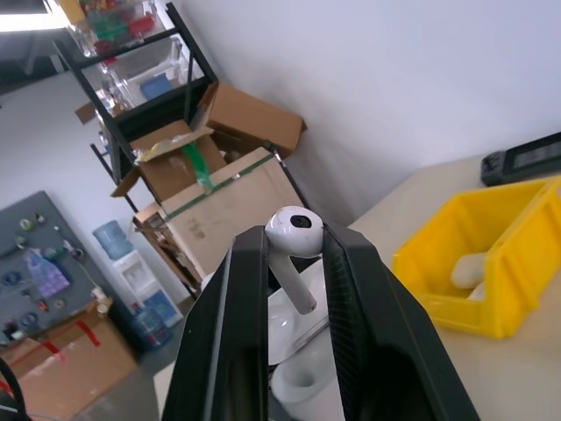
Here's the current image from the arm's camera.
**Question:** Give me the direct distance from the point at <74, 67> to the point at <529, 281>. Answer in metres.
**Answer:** around 1.589 m

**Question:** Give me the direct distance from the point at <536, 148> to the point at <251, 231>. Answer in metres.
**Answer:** around 0.677 m

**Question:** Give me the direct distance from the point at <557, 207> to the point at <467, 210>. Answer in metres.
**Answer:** around 0.112 m

